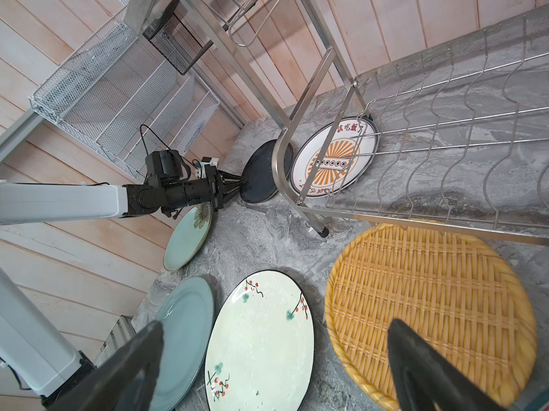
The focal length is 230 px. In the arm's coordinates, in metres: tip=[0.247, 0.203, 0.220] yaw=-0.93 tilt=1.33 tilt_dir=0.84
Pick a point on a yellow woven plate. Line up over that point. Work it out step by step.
Yellow woven plate: at (431, 278)
Going straight down, the gripper lands at: (412, 395)
Error right in the image ≈ 0.056 m
Error up in the image ≈ 0.082 m
Image right, in the arm's axes = (cos(yaw), sin(yaw)) = (cos(-0.93), sin(-0.93)) = (0.598, -0.802)
Image up, in the arm's axes = (-sin(yaw), cos(yaw)) = (0.802, 0.598)
Move = error right × image right + error up × image up = 0.056 × (0.598, -0.802) + 0.082 × (0.802, 0.598) = (0.099, 0.004) m
New position = tip + move = (0.247, 0.203) + (0.099, 0.004) = (0.346, 0.207) m
Distance to move = √(0.099² + 0.004²) = 0.099 m
Lined up already (within 0.02 m)? 0.099 ≥ 0.02, so no
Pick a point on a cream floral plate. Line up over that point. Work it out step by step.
Cream floral plate: at (259, 357)
Going straight down, the gripper lands at: (412, 395)
Error right in the image ≈ -0.178 m
Error up in the image ≈ 0.052 m
Image right, in the arm's axes = (cos(yaw), sin(yaw)) = (cos(-0.93), sin(-0.93)) = (0.598, -0.802)
Image up, in the arm's axes = (-sin(yaw), cos(yaw)) = (0.802, 0.598)
Move = error right × image right + error up × image up = -0.178 × (0.598, -0.802) + 0.052 × (0.802, 0.598) = (-0.065, 0.174) m
New position = tip + move = (0.247, 0.203) + (-0.065, 0.174) = (0.182, 0.377) m
Distance to move = √((-0.065)² + 0.174²) = 0.186 m
Lined up already (within 0.02 m)? 0.186 ≥ 0.02, so no
